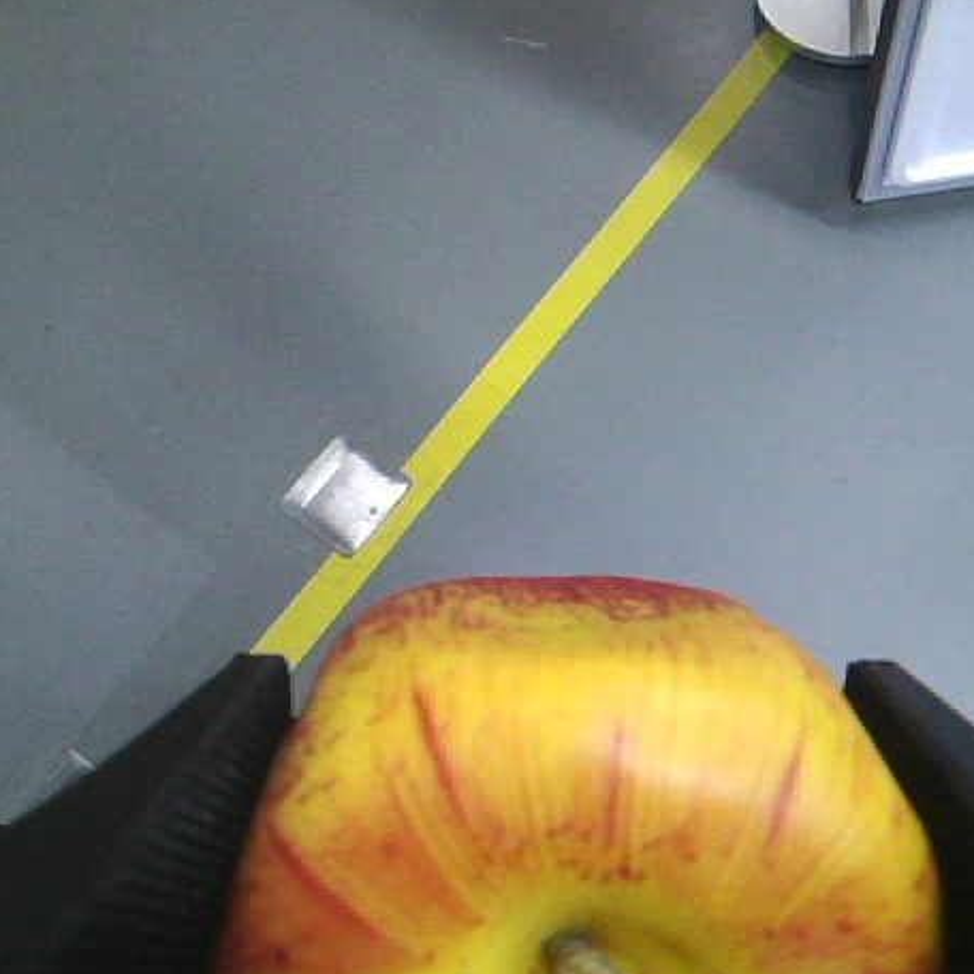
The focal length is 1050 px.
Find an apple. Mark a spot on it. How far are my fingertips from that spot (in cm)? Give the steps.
Where the fingertips would meet: pixel (571, 727), depth ~ 12.0 cm
Apple: pixel (571, 797), depth ~ 9.0 cm
Forward = object depth - fingertip depth = 9.0 - 12.0 = -3.0 cm
Right of the fingertips ~ 0.0 cm
Down from the fingertips ~ -0.2 cm
Straight-line distance = sqrt(forward**2 + right**2 + down**2) = sqrt((-3.0)**2 + 0.0**2 + (-0.2)**2) = 3.0 cm
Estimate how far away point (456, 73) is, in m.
1.48
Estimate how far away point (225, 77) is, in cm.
152.7
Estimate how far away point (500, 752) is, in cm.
8.8
